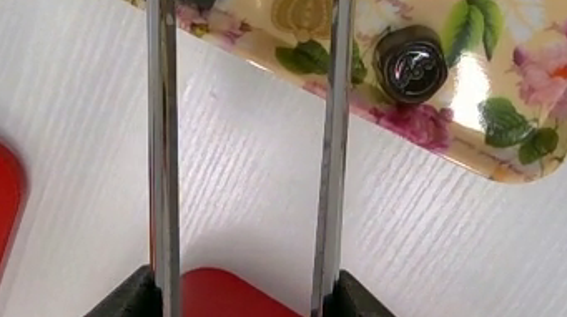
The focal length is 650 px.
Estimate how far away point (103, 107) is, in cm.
27.0
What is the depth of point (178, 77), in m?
0.26
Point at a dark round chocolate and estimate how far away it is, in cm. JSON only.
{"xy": [409, 58], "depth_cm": 23.8}
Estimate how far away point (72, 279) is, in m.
0.30
